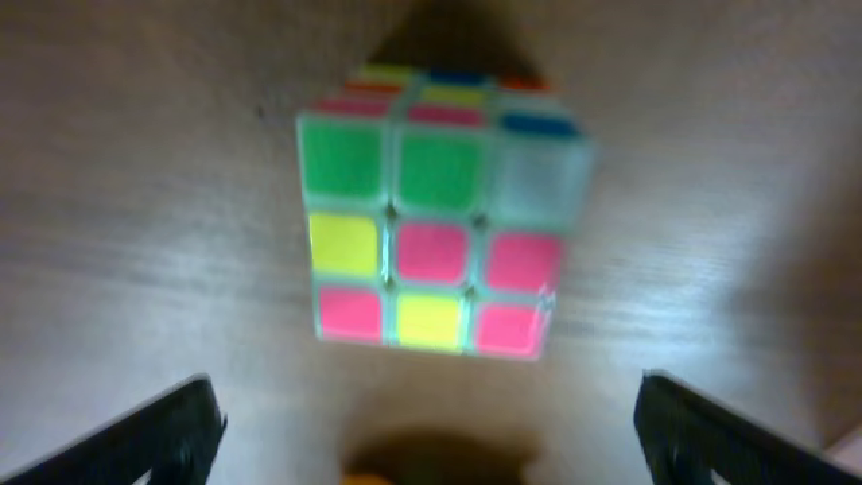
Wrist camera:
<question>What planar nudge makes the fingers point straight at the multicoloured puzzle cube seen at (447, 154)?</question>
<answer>0.00 m right; 0.05 m up.</answer>
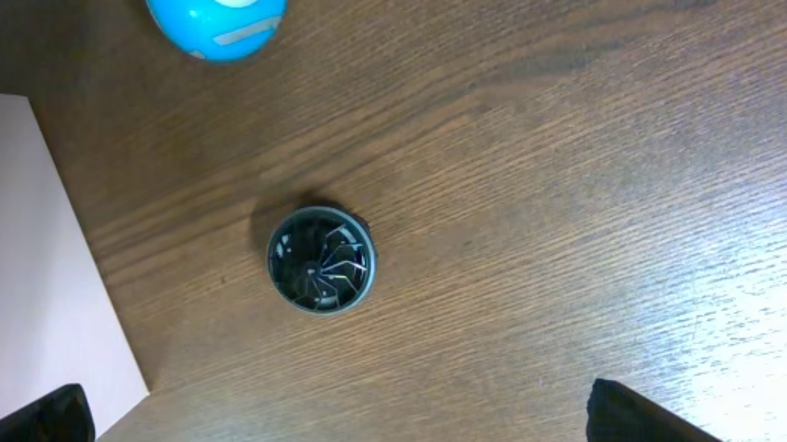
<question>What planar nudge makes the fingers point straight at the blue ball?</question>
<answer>0.04 m left; 0.07 m up.</answer>
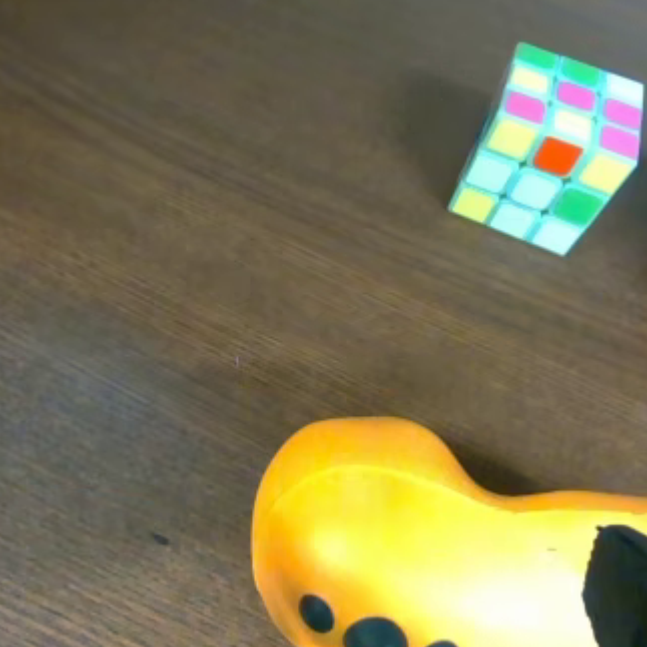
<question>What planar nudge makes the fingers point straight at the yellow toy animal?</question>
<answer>0.03 m right; 0.04 m down.</answer>
